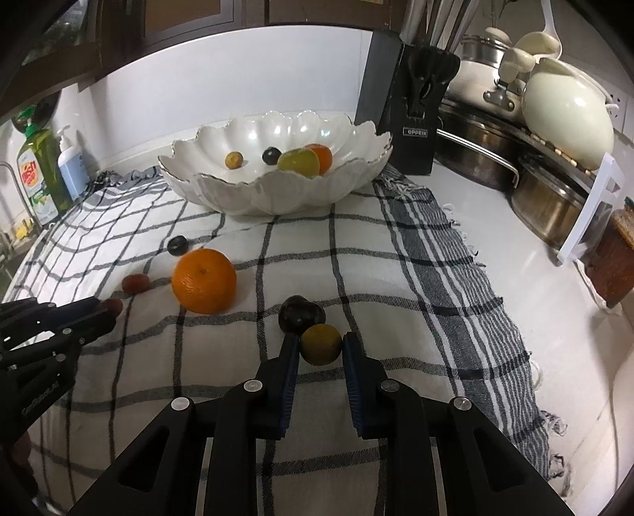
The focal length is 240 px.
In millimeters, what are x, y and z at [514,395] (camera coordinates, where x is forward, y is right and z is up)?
(113, 135, -85)

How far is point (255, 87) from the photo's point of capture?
1.126 ft

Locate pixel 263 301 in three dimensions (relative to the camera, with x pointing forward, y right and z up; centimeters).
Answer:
(17.2, -4.1, -2.1)

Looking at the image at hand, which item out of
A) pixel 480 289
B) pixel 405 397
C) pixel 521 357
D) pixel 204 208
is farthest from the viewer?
pixel 204 208

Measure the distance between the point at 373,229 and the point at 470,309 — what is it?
4.68 inches

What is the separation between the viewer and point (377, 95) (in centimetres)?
28.0

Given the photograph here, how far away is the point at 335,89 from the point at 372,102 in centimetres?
13.0

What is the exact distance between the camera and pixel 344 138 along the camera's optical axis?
0.325m

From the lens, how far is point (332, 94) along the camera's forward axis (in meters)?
0.381

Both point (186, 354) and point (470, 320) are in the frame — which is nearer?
point (186, 354)

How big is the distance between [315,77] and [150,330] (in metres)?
0.471

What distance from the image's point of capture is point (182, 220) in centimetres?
24.6

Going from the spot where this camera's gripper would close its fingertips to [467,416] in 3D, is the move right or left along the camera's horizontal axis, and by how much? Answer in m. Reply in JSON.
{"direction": "right", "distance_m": 0.046}

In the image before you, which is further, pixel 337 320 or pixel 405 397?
pixel 337 320

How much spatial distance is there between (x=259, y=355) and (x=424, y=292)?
0.131 meters

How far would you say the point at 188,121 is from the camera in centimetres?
35.5

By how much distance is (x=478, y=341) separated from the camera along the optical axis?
14.8 centimetres

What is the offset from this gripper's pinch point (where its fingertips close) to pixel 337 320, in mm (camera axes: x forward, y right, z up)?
(33, 10, 5)

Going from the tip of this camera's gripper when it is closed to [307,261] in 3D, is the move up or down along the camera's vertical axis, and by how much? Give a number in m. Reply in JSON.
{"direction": "up", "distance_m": 0.046}

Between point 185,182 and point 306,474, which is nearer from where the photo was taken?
point 306,474

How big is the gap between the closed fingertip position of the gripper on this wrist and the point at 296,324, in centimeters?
2.1

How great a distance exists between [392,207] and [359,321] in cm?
15.6

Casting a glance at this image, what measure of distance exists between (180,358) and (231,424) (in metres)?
0.104

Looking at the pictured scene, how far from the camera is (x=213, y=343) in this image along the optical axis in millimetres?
147

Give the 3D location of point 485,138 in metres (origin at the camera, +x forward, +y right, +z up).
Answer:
(0.285, 0.268, 0.218)

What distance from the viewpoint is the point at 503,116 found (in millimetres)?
247

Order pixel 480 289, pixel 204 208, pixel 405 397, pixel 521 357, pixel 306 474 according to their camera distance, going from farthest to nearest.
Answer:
pixel 204 208 > pixel 480 289 > pixel 521 357 > pixel 306 474 > pixel 405 397
